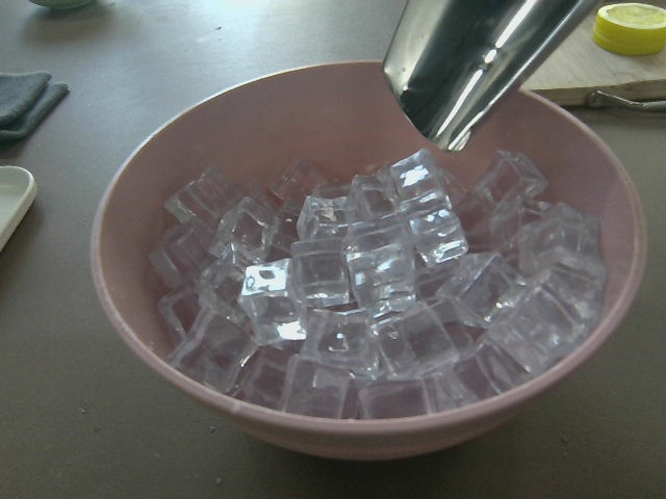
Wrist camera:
Range to the ice at column 354, row 282 (cm)? -> 20.0
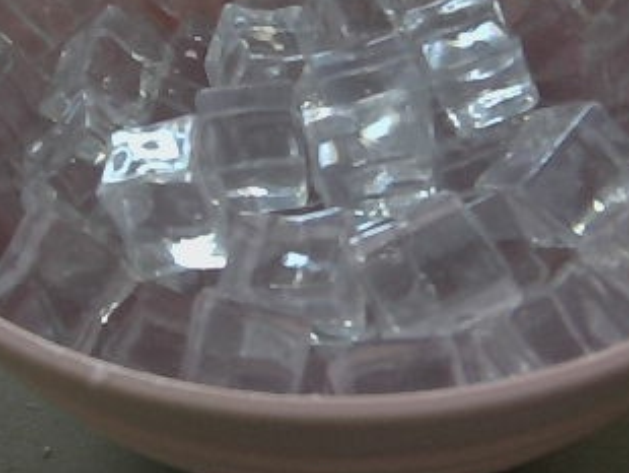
Range to the top cubes at column 299, row 161 (cm)? -> 20.2
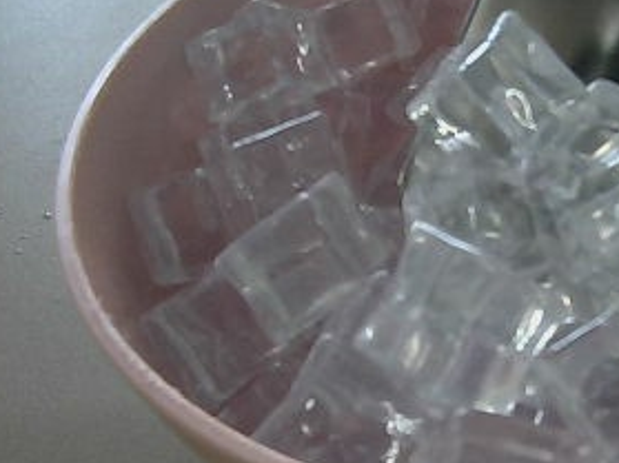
Range to pixel column 205, row 85 (cm)? -> 24.6
